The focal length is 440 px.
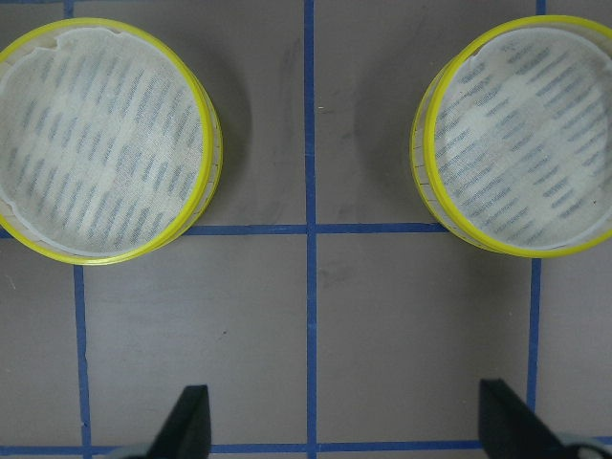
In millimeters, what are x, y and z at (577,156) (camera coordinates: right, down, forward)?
(263, -70, 437)

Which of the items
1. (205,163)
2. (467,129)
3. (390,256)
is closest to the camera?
(205,163)

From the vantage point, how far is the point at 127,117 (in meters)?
0.41

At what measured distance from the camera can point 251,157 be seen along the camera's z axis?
45.1cm

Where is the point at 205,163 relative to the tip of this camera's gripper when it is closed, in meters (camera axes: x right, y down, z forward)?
(-0.100, -0.113, 0.210)

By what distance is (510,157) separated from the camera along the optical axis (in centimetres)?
43.6

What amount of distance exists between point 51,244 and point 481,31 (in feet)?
1.51

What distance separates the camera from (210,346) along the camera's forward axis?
1.534 ft

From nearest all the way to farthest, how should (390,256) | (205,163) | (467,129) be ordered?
(205,163)
(467,129)
(390,256)

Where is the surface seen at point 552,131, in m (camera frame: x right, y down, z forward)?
(0.237, -0.094, 0.434)

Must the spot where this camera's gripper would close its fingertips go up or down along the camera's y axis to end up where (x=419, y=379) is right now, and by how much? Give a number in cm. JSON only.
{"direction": "down", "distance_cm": 10.3}

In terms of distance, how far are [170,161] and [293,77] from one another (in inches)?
5.78

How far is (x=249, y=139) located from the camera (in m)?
0.45

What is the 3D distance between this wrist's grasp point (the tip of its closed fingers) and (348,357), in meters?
0.32

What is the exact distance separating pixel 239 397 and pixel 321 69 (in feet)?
1.16

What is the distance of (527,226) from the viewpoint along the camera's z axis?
1.434 feet

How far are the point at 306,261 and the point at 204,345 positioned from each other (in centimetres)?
14.1

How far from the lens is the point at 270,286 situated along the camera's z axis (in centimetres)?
46.3

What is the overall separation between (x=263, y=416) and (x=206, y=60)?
1.231 feet

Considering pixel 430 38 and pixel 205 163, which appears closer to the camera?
pixel 205 163

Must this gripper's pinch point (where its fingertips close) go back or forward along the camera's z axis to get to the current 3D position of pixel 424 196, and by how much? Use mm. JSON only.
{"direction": "forward", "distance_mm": 272}

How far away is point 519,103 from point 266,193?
26.6cm

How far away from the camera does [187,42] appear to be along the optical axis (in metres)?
0.44

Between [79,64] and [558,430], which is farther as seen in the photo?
[558,430]

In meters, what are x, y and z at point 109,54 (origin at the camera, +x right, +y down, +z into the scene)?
(-0.178, -0.152, 0.389)

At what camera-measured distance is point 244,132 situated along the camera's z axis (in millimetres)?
449
